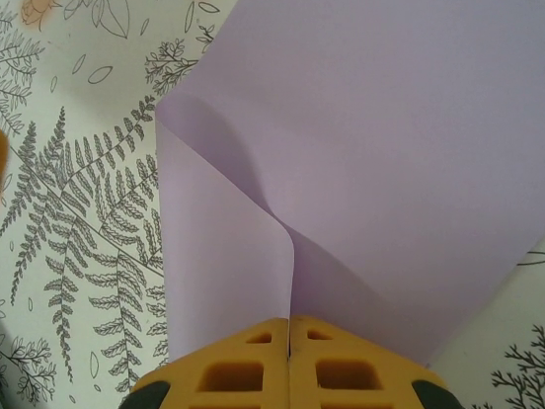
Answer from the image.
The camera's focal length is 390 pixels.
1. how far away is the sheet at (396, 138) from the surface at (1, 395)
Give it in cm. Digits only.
17.3
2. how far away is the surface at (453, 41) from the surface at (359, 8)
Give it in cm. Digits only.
2.5
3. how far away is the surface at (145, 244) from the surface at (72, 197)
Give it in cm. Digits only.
4.0
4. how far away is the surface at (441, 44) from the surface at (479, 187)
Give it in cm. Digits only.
3.3
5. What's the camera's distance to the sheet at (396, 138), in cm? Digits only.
8.8
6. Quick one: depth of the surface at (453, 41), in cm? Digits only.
8.3
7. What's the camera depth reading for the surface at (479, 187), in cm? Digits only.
7.9
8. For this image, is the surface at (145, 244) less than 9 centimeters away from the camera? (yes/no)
No.
